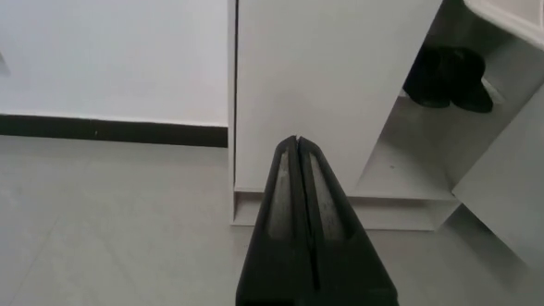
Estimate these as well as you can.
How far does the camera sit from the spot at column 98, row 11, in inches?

23.6 inches

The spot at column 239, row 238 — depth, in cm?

66.2 centimetres

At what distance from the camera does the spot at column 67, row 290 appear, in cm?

55.3 centimetres

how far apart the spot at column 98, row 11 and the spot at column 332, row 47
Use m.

0.492 metres

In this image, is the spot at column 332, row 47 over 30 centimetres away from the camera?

yes

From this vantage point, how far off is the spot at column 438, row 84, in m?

0.519 metres

